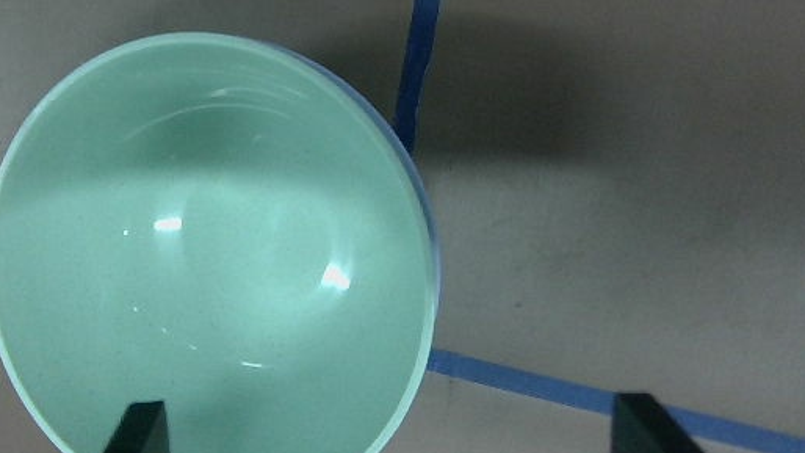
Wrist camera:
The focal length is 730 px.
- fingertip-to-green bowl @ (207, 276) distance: 14 centimetres
